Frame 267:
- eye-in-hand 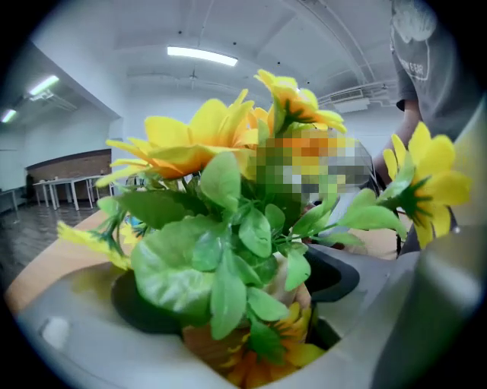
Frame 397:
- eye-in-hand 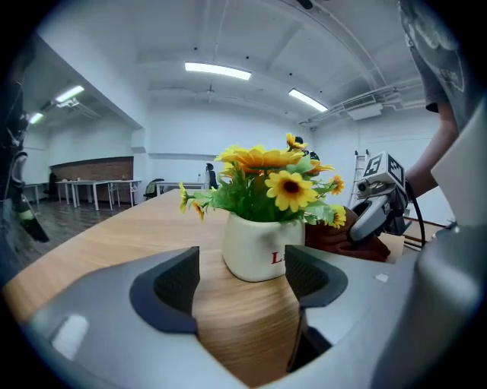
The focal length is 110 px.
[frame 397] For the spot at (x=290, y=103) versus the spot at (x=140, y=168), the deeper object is the spot at (x=290, y=103).
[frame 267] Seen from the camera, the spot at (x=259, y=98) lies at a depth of nine feet.
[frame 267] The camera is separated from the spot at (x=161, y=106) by seven feet.
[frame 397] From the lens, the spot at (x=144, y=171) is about eight feet away.
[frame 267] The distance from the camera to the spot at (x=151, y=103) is six feet.
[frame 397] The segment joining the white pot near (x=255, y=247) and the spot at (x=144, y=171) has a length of twelve feet.
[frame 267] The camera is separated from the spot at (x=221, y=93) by nine feet.
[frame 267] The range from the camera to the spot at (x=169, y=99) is seven feet.
